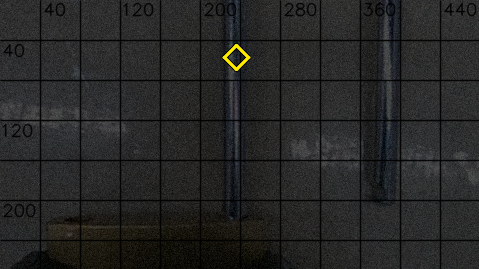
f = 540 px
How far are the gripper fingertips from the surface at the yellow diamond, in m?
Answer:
0.061 m
